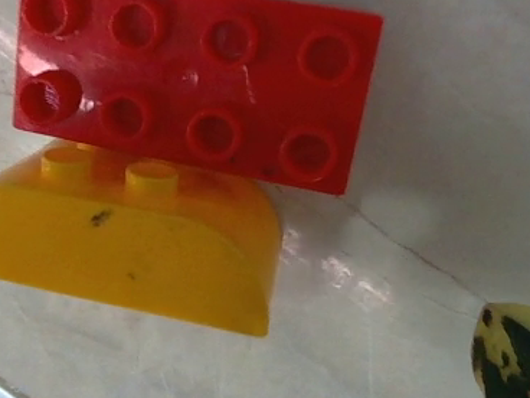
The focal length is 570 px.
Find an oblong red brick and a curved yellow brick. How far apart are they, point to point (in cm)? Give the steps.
Oblong red brick: pixel (198, 94), depth ~ 10.0 cm
Curved yellow brick: pixel (114, 242), depth ~ 9.5 cm
Gap in the image plane ~ 2.9 cm
Depth gap = 10.0 - 9.5 = 0.5 cm
Distance = sqrt(gap in the image plane**2 + depth gap**2) = sqrt(2.9**2 + 0.5**2) = 2.9 cm
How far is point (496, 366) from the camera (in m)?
0.087
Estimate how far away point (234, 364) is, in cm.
13.1
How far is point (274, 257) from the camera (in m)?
0.111
